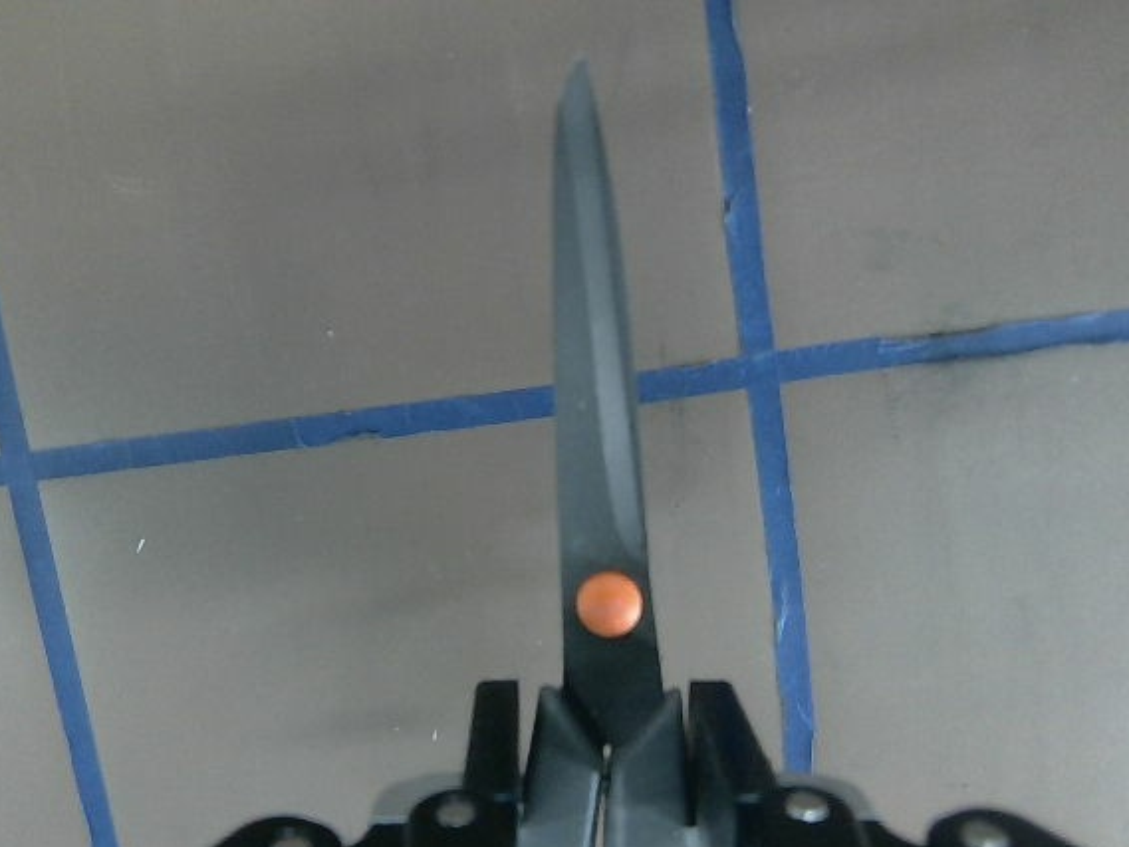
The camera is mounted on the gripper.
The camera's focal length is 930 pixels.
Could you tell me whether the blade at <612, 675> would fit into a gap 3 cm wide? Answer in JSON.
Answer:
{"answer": true}
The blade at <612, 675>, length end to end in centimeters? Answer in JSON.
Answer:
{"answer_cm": 11.1}
